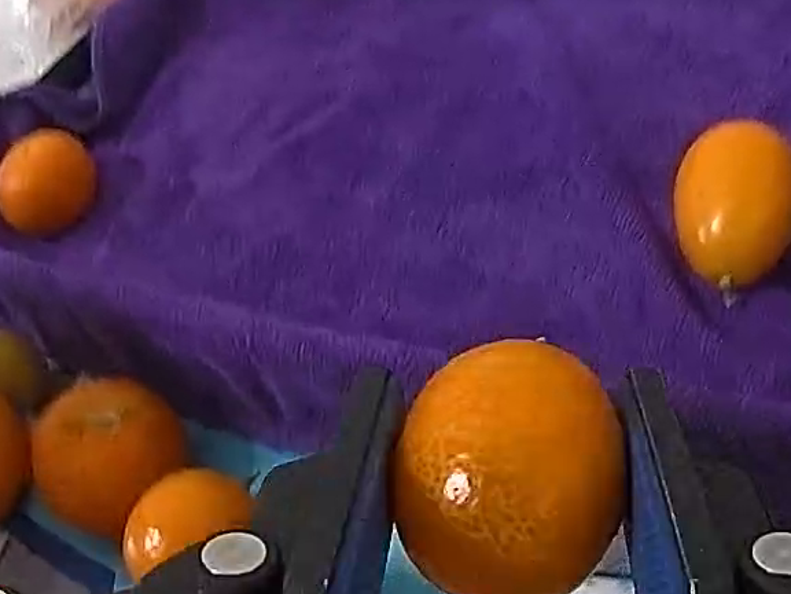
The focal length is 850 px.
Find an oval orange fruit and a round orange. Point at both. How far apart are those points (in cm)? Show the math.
Oval orange fruit: at (740, 202), depth ≈ 18.6 cm
Round orange: at (43, 182), depth ≈ 26.7 cm
Difference in the image plane ≈ 21.6 cm
Depth difference = 26.7 - 18.6 = 8.1 cm
Straight-line distance = √(difference in the image plane² + depth difference²) = √(21.6² + 8.1²) = 23.1 cm
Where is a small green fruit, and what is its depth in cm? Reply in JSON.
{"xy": [6, 365], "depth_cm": 21.3}
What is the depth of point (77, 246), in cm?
26.8
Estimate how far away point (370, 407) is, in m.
0.10
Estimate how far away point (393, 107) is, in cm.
28.7
